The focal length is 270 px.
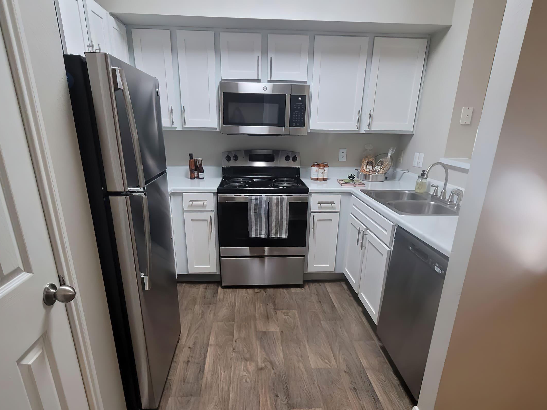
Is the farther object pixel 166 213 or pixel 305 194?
pixel 305 194

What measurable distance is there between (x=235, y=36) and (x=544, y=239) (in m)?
2.24

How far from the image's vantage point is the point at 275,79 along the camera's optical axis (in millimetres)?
2249

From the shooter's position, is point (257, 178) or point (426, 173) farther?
point (257, 178)

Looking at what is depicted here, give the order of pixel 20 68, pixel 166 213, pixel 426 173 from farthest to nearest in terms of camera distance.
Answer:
pixel 426 173, pixel 166 213, pixel 20 68

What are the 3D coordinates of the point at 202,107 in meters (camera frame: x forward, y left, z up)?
(2.26, 0.59, 0.81)

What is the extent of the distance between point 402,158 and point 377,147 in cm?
26

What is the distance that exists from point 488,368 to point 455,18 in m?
2.22

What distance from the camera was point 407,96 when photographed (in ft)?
7.76

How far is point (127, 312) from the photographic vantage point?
112cm

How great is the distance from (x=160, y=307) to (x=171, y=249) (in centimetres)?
34

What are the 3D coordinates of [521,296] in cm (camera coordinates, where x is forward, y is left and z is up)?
(100, -89, -33)

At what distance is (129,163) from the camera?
1.02 metres

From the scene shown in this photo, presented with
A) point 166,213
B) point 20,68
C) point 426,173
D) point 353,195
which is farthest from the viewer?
point 353,195

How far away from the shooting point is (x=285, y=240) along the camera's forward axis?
7.60 feet

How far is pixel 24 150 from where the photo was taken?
0.66 meters

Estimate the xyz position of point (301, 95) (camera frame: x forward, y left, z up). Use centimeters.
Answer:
(220, -22, 88)

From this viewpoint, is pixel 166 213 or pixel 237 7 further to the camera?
pixel 237 7

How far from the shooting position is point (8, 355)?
0.59m

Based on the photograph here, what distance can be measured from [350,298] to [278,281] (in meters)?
0.63

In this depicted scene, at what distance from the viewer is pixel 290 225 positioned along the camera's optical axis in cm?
228

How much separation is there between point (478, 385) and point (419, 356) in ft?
0.84

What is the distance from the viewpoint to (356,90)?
232cm
